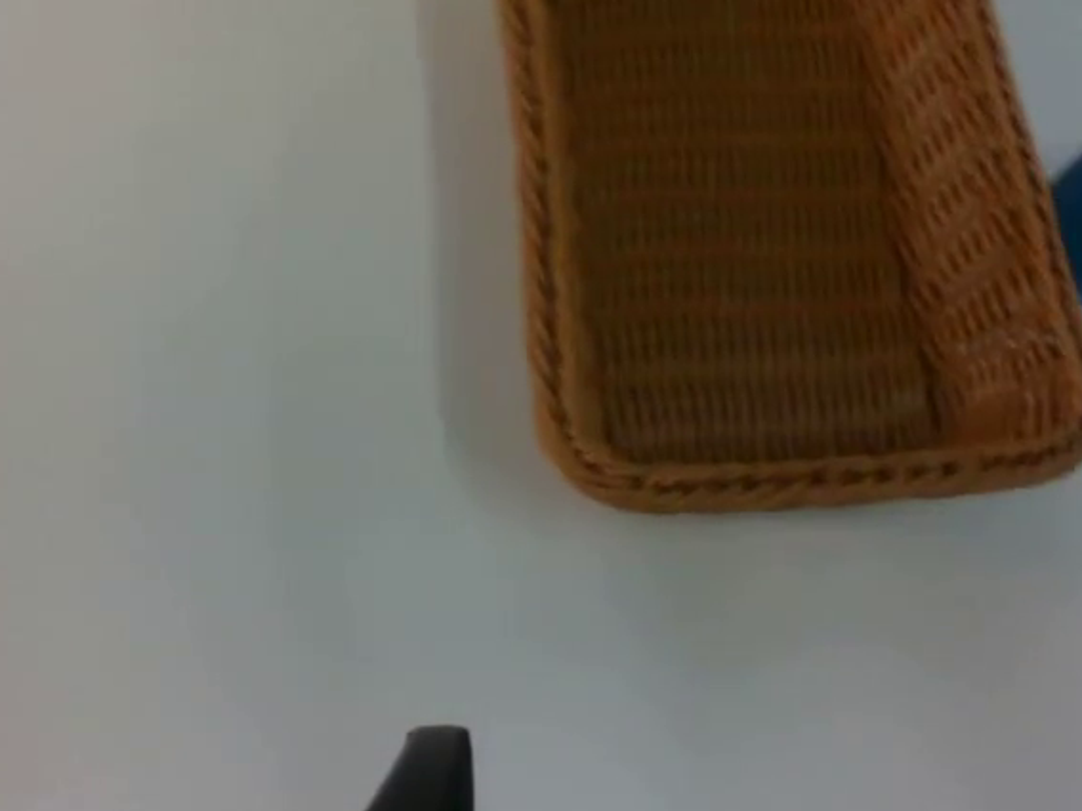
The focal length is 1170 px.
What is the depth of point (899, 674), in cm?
41.4
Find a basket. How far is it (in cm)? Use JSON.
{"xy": [804, 300], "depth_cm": 44.7}
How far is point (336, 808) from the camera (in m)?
0.369
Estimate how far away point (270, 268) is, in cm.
43.1
